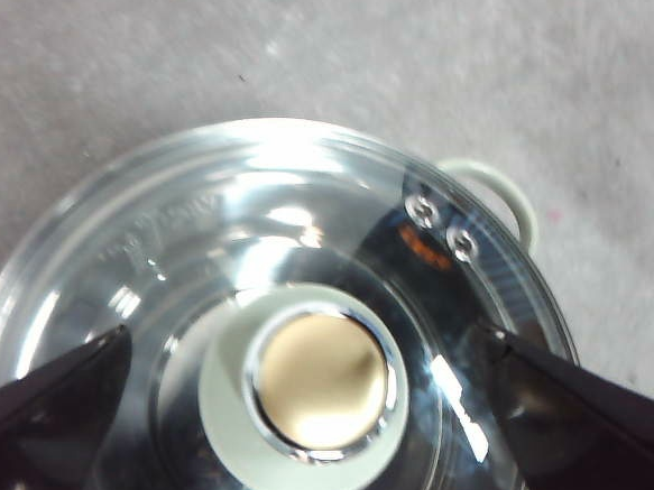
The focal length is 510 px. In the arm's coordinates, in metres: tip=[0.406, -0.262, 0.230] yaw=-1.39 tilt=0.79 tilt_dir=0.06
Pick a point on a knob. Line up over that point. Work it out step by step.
Knob: at (312, 387)
Where the gripper would land: (294, 355)
Gap right in the image ≈ 0.005 m
Gap up in the image ≈ -0.009 m
Image right, in the arm's axes = (cos(yaw), sin(yaw)) = (cos(-1.39), sin(-1.39)) = (0.180, -0.984)
Image up, in the arm's axes = (-sin(yaw), cos(yaw)) = (0.984, 0.180)
Move = gap right × image right + gap up × image up = 0.005 × (0.180, -0.984) + (-0.009) × (0.984, 0.180) = (-0.008, -0.007) m
Goal = tip + move = (0.406, -0.262) + (-0.008, -0.007) = (0.398, -0.269) m
Length of the move = √((-0.008)² + (-0.007)²) = 0.011 m
Lined up before moving (within 0.02 m)? 0.011 < 0.02, so yes
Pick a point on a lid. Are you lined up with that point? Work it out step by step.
Lid: at (162, 258)
Where the gripper would land: (294, 355)
Gap right in the image ≈ -0.056 m
Gap up in the image ≈ 0.064 m
Image right, in the arm's axes = (cos(yaw), sin(yaw)) = (cos(-1.39), sin(-1.39)) = (0.180, -0.984)
Image up, in the arm's axes = (-sin(yaw), cos(yaw)) = (0.984, 0.180)
Move = gap right × image right + gap up × image up = -0.056 × (0.180, -0.984) + 0.064 × (0.984, 0.180) = (0.053, 0.067) m
Goal = tip + move = (0.406, -0.262) + (0.053, 0.067) = (0.459, -0.195) m
Length of the move = √(0.053² + 0.067²) = 0.085 m
Lined up (within 0.02 m)? 0.085 ≥ 0.02, so no
